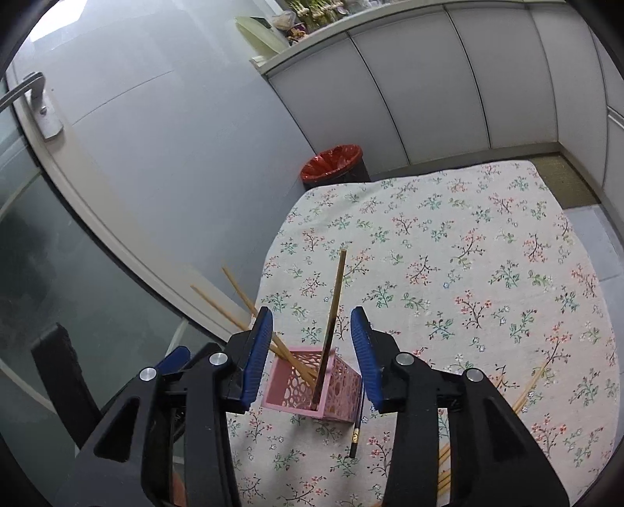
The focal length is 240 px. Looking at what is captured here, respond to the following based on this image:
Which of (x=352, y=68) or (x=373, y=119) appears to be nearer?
(x=352, y=68)

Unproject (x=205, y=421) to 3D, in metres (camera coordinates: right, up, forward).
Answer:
(-0.029, -0.045, 0.048)

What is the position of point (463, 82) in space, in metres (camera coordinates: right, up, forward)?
(0.570, 0.648, 0.592)

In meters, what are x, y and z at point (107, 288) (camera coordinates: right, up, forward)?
(-0.305, -0.049, 0.259)

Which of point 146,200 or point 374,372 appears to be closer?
point 374,372

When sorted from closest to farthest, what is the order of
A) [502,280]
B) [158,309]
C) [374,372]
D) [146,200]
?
[374,372] < [502,280] < [158,309] < [146,200]

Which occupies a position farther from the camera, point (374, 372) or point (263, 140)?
point (263, 140)

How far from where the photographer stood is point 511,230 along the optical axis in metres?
0.29

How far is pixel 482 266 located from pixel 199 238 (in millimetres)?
581

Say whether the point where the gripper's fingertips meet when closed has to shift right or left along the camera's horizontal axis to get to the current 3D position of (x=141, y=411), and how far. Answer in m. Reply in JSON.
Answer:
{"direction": "left", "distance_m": 0.051}

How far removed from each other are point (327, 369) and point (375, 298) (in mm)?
173

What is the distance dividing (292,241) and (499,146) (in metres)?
0.97

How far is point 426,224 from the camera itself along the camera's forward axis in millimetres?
397

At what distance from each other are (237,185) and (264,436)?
62.4 cm

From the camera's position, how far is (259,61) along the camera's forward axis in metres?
0.76

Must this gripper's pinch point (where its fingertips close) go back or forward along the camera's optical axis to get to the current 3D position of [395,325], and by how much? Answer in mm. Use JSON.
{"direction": "forward", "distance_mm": 184}

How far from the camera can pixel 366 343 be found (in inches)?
3.65

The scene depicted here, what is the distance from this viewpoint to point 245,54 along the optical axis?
705mm

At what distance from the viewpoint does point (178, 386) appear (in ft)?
0.21

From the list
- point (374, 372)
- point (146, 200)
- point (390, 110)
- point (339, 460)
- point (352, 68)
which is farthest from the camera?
point (390, 110)

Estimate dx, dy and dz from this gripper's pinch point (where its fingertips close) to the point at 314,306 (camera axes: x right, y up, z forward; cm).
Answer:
(0.4, -5.3, 28.1)

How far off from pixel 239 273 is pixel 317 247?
0.25m

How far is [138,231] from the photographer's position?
0.977 ft

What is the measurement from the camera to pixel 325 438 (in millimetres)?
245

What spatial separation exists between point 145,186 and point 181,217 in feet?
0.38

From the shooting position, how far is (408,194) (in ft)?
1.53

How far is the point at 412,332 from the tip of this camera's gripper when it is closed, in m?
0.22
